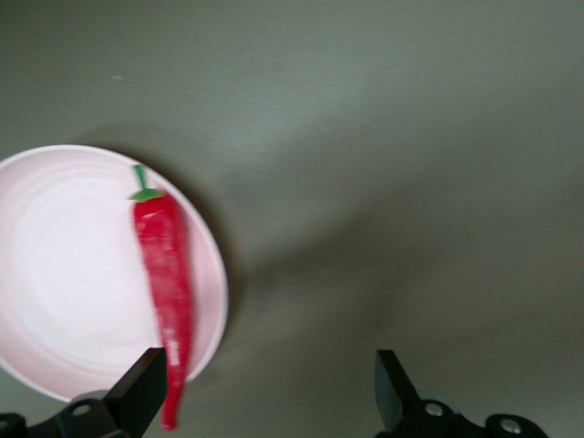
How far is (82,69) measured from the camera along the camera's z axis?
242mm

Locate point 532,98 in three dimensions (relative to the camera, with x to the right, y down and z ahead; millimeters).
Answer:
(155, -81, 229)

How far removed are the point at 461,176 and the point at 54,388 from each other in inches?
13.47

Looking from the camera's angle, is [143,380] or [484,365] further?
[484,365]

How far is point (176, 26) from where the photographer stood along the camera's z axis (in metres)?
0.23

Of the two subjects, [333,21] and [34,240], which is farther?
[34,240]

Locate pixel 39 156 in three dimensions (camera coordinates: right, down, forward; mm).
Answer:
(-166, -43, 228)

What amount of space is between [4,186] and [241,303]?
0.612 ft

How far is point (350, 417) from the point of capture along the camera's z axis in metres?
0.29

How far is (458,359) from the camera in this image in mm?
271

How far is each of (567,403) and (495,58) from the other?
10.39 inches

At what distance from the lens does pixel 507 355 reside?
0.27m

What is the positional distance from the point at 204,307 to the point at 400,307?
5.76 inches

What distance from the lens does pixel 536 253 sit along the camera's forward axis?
0.25 meters

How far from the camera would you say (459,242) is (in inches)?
9.91

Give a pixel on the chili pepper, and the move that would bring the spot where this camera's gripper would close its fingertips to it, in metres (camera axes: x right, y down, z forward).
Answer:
[167, 283], offset (-0.078, -0.021, 0.079)

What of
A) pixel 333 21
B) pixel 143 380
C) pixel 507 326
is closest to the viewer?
pixel 143 380

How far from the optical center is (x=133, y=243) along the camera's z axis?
0.857ft
